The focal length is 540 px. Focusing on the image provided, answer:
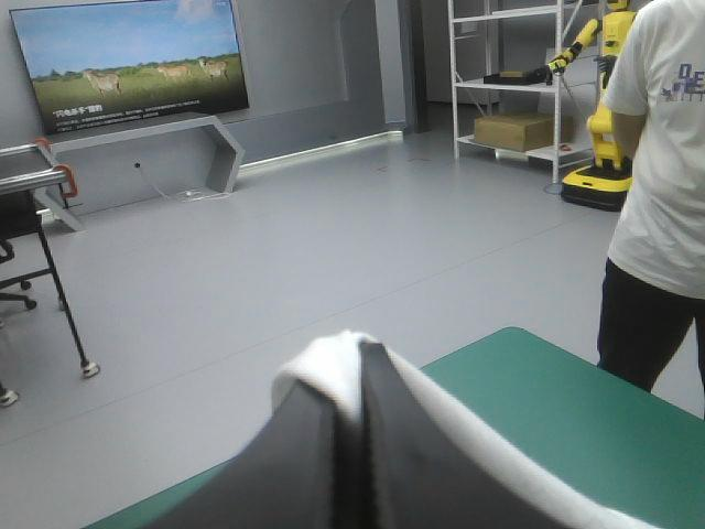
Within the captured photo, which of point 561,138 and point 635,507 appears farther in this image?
point 561,138

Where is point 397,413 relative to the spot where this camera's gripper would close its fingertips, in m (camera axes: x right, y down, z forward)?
(0.006, -0.004, -0.034)

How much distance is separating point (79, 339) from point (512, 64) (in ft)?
14.27

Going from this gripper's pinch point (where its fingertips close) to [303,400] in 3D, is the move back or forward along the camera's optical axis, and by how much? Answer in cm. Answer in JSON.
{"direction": "back", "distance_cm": 3.0}

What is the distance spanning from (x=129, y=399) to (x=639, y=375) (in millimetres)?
2147

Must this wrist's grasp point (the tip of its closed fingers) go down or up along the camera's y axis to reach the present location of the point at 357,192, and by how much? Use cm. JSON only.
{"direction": "up", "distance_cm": 45.8}

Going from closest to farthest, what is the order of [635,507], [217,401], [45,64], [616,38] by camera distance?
1. [635,507]
2. [217,401]
3. [616,38]
4. [45,64]

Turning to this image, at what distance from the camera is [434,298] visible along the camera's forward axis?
3090 millimetres

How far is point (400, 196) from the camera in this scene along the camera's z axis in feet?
16.00

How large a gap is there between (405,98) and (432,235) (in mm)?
2787

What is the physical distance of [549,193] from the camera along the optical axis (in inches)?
177.34

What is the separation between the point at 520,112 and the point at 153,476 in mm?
4450

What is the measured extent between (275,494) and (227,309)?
3322mm

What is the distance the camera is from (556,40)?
4135 mm

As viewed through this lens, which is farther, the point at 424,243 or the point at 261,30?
the point at 261,30

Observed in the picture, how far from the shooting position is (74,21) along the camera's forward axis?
15.244 feet

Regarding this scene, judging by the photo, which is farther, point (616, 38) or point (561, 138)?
point (561, 138)

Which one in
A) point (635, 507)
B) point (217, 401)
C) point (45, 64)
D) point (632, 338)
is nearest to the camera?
point (635, 507)

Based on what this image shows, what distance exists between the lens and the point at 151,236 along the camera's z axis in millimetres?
4663

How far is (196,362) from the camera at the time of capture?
278.9cm

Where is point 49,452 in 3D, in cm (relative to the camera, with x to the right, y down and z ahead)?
(-124.6, 89.7, 229.4)

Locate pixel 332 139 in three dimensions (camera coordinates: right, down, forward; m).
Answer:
(-0.183, -1.115, 6.181)

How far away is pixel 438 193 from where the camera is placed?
4844mm

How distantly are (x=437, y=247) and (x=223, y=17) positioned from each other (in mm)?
3139

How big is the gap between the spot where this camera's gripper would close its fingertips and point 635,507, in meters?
0.80

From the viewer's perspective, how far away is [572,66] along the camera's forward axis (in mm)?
4438

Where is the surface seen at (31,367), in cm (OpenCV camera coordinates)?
(-169.2, 69.6, 294.2)
